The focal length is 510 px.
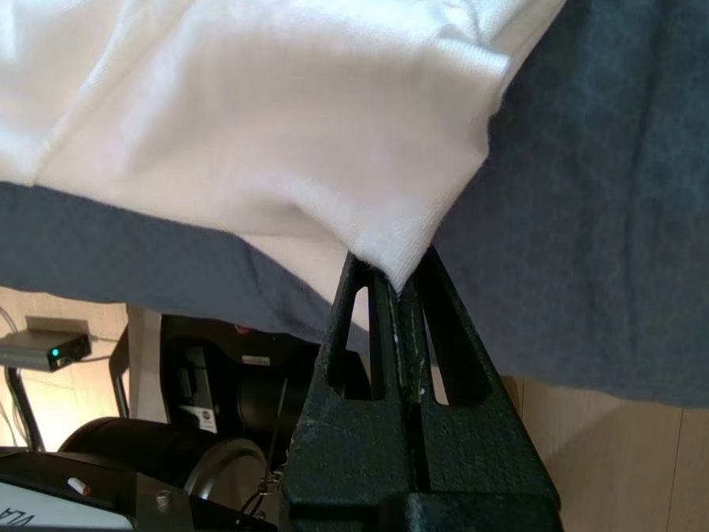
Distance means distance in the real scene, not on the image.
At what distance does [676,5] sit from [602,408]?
750mm

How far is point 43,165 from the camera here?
0.606ft

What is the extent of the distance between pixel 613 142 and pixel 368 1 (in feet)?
0.237

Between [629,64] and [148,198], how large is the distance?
0.472 feet

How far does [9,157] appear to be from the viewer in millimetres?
190

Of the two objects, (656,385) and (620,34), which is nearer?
(620,34)

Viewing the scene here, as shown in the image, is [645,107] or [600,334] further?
[600,334]

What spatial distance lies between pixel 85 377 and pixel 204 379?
627 mm

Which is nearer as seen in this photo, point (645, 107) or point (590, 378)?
point (645, 107)

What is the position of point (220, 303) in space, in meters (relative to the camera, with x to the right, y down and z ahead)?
(-0.062, 0.017, 0.233)

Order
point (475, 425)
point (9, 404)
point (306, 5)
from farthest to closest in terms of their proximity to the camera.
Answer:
point (9, 404) → point (306, 5) → point (475, 425)

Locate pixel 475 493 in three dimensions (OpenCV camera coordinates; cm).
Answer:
(1.7, 3.2, 7.1)

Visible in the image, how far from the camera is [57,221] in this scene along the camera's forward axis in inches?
9.46

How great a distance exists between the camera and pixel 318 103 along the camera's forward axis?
0.409ft

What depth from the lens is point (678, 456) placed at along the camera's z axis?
72.8 cm

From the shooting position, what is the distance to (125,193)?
0.560 ft

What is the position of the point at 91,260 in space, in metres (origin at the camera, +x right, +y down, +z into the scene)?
(-0.130, -0.003, 0.249)

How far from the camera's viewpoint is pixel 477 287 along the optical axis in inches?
6.83

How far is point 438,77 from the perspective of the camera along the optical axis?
0.345 feet

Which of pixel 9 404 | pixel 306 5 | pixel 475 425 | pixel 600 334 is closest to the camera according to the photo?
pixel 475 425

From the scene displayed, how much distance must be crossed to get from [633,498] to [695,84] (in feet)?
2.740

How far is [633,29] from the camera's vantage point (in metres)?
0.122

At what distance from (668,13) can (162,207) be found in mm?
148
